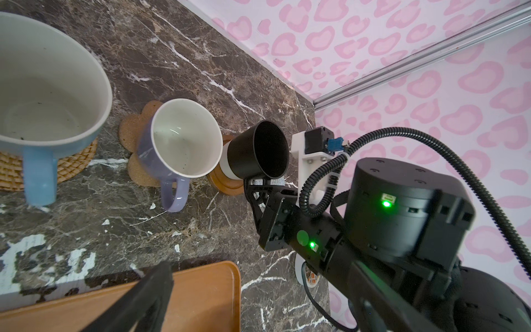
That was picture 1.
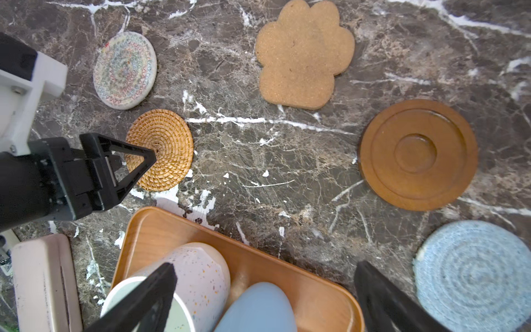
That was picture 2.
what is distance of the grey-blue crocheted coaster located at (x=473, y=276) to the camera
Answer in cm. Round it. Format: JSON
{"result_cm": 19}
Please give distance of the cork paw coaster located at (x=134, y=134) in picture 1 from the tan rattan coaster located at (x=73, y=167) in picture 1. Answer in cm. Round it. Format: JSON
{"result_cm": 7}
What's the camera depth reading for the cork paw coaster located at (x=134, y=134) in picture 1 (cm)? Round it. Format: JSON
{"result_cm": 25}
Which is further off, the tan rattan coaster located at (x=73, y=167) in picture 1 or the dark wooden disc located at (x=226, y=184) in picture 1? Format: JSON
{"result": "dark wooden disc"}
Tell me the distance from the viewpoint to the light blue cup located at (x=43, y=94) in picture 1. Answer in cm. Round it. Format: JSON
{"result_cm": 20}
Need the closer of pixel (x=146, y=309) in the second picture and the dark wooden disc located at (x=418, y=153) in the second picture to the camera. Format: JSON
{"result": "pixel (x=146, y=309) in the second picture"}
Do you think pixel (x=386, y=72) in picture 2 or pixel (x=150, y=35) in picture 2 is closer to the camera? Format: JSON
{"result": "pixel (x=386, y=72) in picture 2"}
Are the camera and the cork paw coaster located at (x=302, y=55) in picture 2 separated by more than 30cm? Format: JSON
{"result": false}
